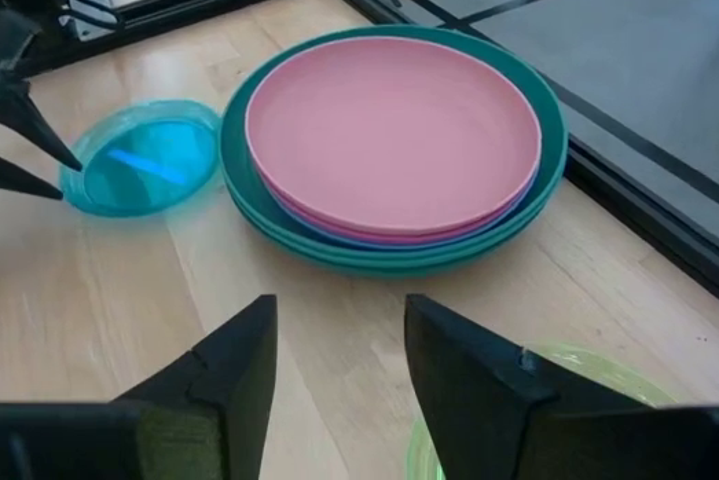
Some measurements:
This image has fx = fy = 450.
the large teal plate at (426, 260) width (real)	9.2 in
